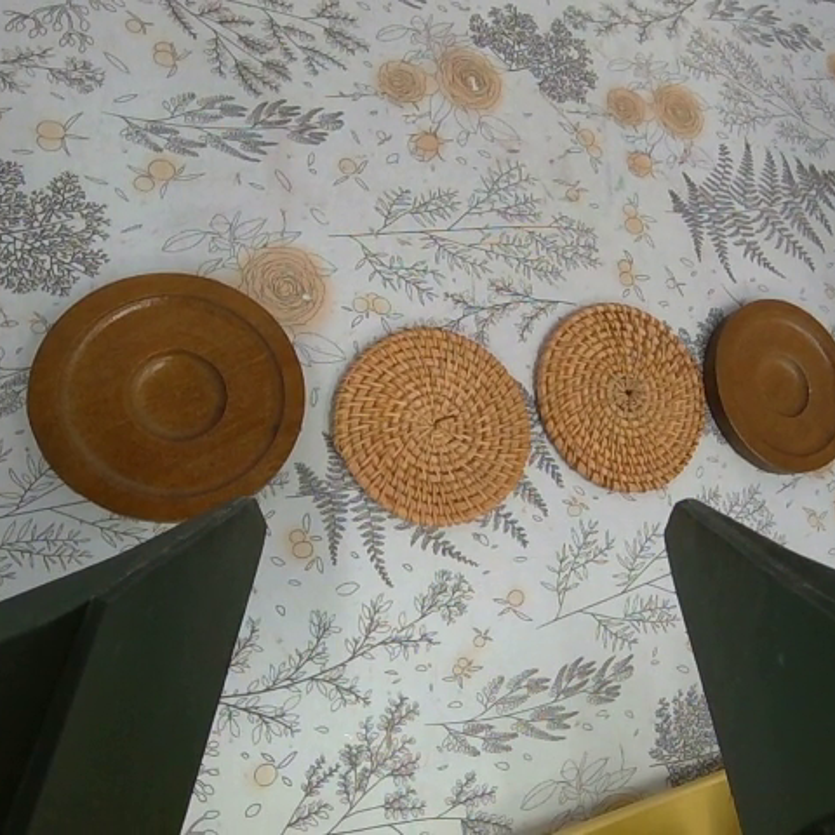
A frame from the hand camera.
**Question:** Operator check: the yellow tray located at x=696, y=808 left or right of TCP? Answer in JSON.
**Answer:** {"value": "right"}

**Question:** lateral offset of the woven coaster located at x=430, y=421 from the gripper fingers? Use cm. Answer in JSON. Count left as positive.
**Answer:** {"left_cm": 2.0}

**Question:** How far ahead of the fingertips, along the gripper's axis, is the woven coaster located at x=430, y=421? Use cm. Answer in JSON.
**Answer:** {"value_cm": 13.2}

